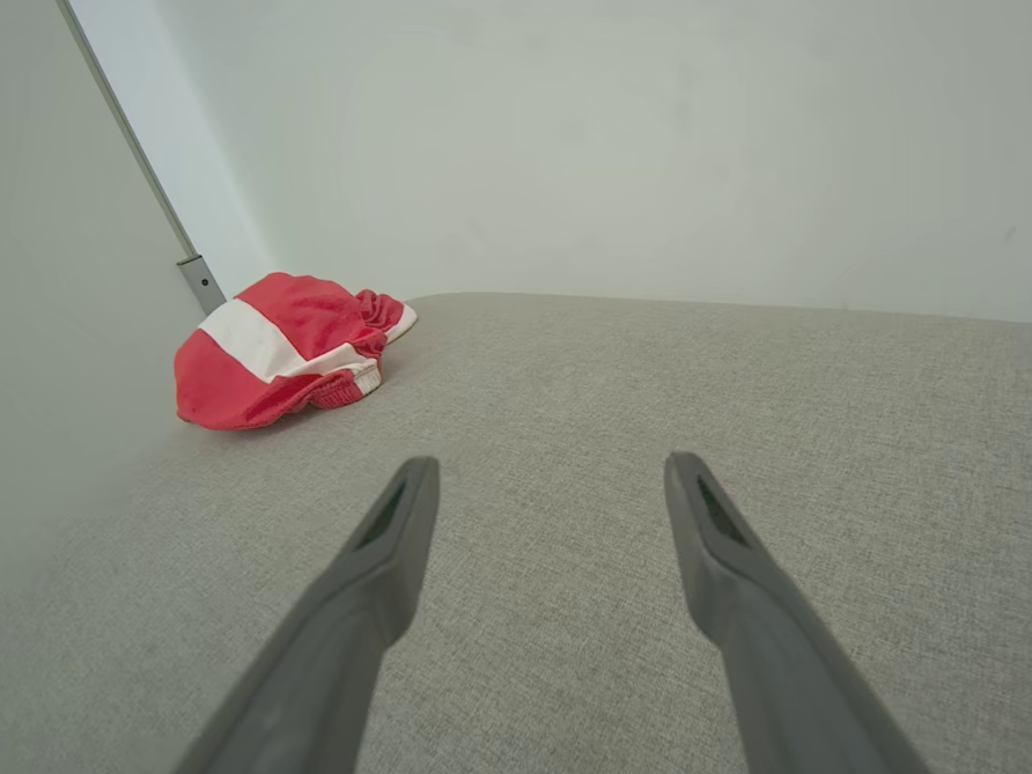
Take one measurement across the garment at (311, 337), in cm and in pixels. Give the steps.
Actual size ≈ 19.9 cm
Endpoints: (174, 373), (413, 311)
Size in pixels = sqrt((413 - 174)^2 + (373 - 311)^2) = 247 px
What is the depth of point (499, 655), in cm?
19.3
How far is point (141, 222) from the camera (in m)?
0.915
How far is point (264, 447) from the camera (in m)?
0.364
